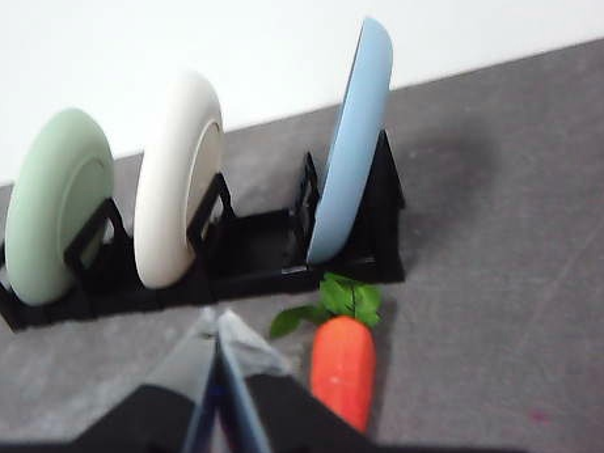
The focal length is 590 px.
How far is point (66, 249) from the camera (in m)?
0.56
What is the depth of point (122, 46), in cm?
85.6
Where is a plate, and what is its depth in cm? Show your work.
Location: (67, 177)
Opposite edges: (17, 293), (92, 120)
Size in the image = √((92 - 17)² + (293 - 120)²) = 189 px
Physical size ≈ 17.8 cm
Distance from the camera = focal length × physical size / size in the image = 590 × 17.8 / 189 = 55.6 cm
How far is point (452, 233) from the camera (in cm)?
48.5
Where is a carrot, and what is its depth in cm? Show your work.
Location: (343, 344)
Opposite edges: (311, 369), (373, 375)
Size in the image = √((373 - 311)² + (375 - 369)²) = 62 px
Physical size ≈ 3.8 cm
Distance from the camera = focal length × physical size / size in the image = 590 × 3.8 / 62 = 36.2 cm
